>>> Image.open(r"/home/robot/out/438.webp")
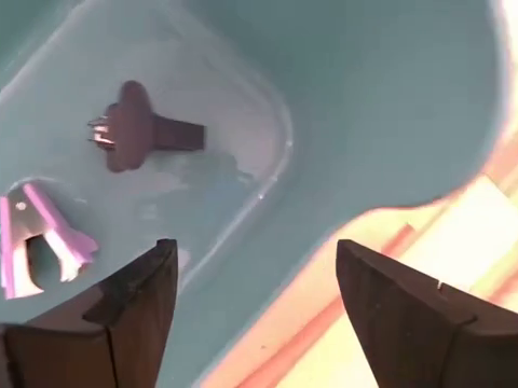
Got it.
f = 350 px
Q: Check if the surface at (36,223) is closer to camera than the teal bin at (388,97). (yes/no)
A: no
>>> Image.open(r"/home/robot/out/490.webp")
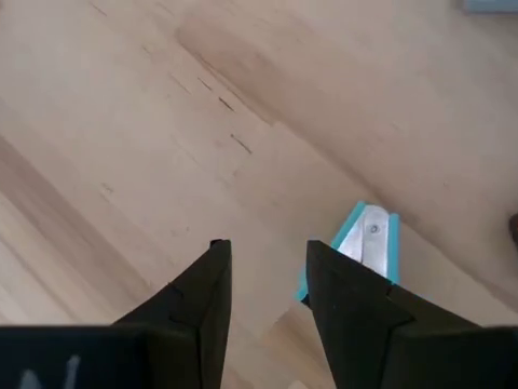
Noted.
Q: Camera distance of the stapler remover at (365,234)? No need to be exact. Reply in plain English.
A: Somewhere near 0.16 m.
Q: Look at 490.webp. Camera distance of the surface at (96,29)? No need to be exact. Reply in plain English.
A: Looks like 0.19 m.
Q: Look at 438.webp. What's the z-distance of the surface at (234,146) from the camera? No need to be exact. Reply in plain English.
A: 0.19 m or so.
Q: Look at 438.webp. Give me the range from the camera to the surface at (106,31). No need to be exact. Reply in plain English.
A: It's 0.18 m away.
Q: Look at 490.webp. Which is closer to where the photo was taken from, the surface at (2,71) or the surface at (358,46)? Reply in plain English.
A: That's the surface at (358,46).
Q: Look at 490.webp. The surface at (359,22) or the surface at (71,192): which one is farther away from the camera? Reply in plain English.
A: The surface at (71,192) is the farther one.
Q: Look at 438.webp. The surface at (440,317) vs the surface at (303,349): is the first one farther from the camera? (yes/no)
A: no
